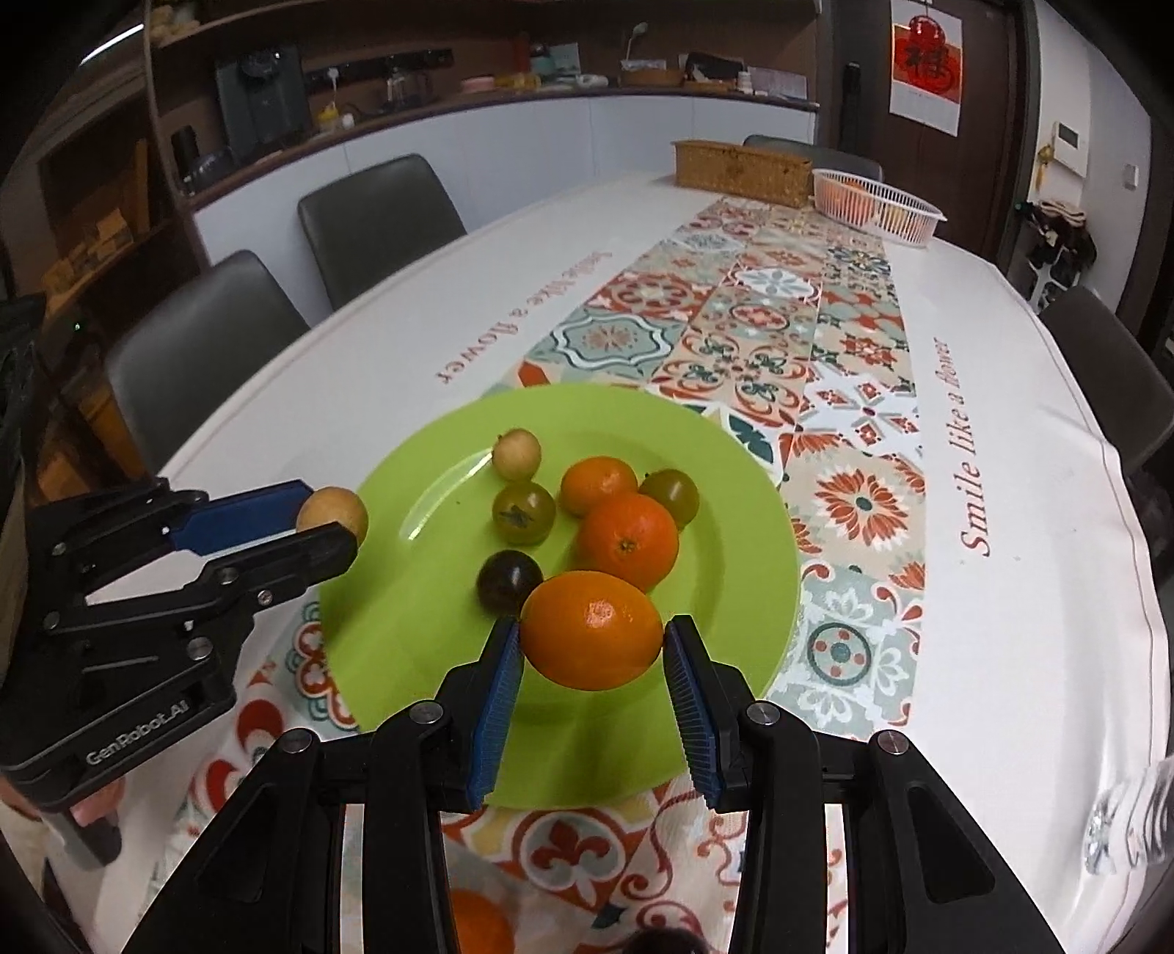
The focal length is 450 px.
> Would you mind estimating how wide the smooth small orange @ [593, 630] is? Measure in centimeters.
3.5
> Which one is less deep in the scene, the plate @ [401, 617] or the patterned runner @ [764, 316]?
plate
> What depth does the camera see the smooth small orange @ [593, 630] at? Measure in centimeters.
10.2
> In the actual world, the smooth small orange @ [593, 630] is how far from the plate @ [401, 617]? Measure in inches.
4.9
